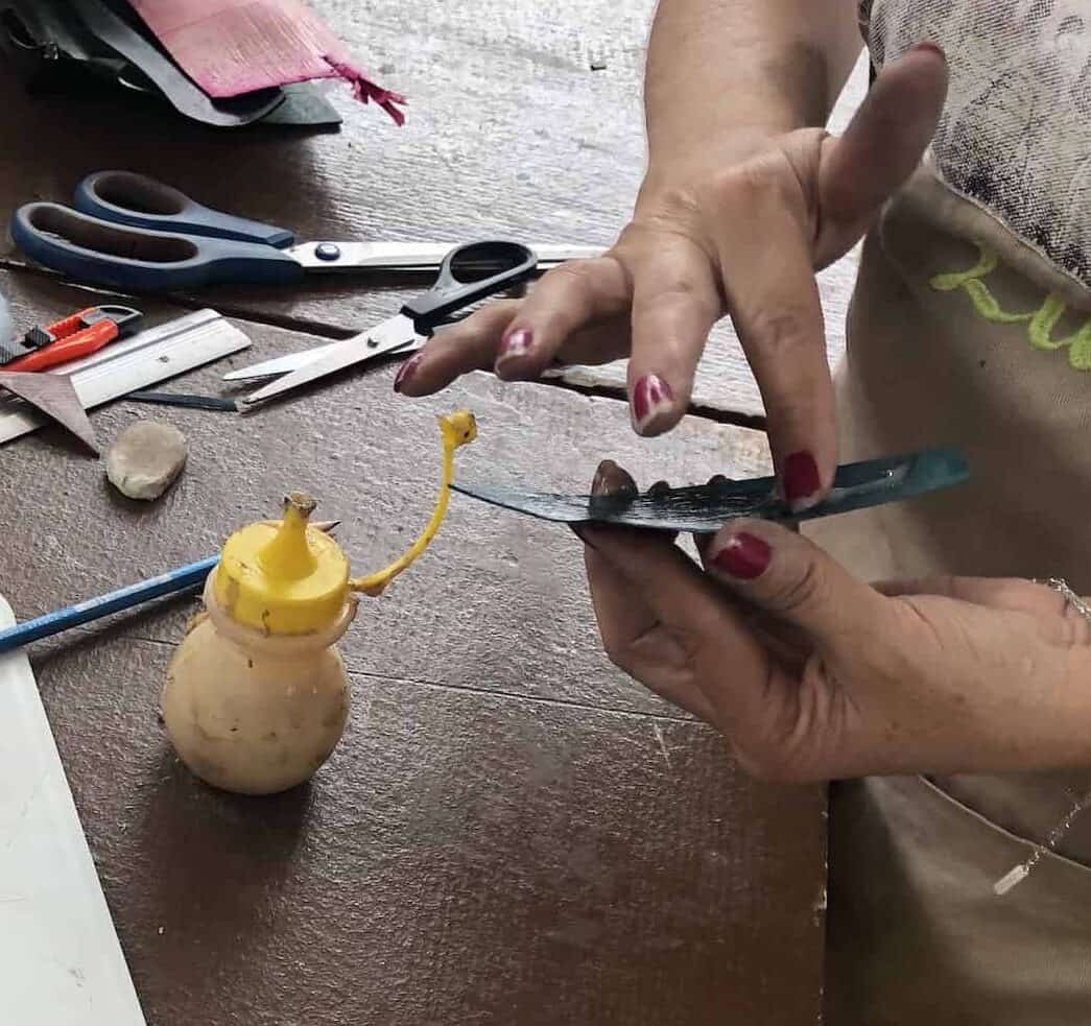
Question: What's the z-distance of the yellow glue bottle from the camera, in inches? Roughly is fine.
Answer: 22

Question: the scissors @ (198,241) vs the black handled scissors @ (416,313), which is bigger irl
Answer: scissors

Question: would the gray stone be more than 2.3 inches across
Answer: nope

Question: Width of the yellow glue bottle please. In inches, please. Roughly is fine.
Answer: 2

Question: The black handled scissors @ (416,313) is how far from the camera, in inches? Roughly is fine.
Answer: 30

